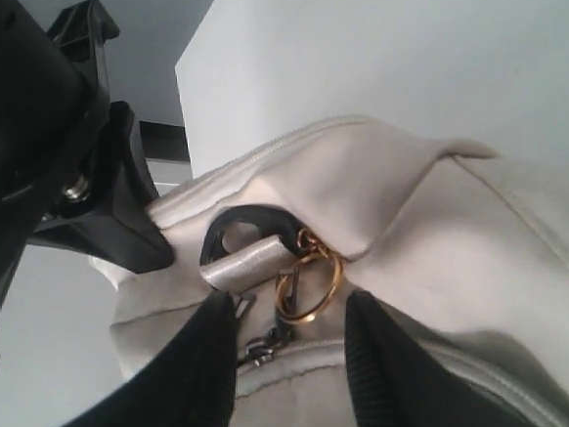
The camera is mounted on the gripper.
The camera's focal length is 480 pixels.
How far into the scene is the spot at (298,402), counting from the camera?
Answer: The range from the camera to the spot at (298,402) is 0.158 metres.
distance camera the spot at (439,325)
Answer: The distance between the lens and the spot at (439,325) is 0.134 metres.
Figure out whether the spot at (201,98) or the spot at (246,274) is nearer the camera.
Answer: Weighing the spot at (246,274) against the spot at (201,98) for camera distance, the nearer is the spot at (246,274).
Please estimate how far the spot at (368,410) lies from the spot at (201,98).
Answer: A straight line from the spot at (368,410) to the spot at (201,98) would be 0.528 metres long.
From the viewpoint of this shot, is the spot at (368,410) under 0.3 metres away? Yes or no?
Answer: Yes
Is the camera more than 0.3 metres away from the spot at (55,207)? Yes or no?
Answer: No
